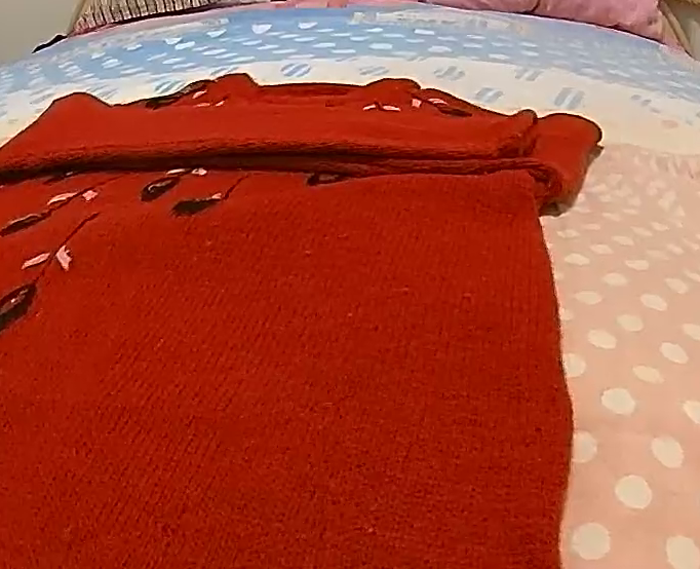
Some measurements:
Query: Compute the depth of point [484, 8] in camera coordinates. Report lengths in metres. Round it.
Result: 1.29 m
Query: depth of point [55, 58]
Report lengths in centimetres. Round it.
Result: 118 cm
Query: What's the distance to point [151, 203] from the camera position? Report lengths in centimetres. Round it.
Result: 28 cm
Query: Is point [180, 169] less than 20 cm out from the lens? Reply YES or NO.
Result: NO
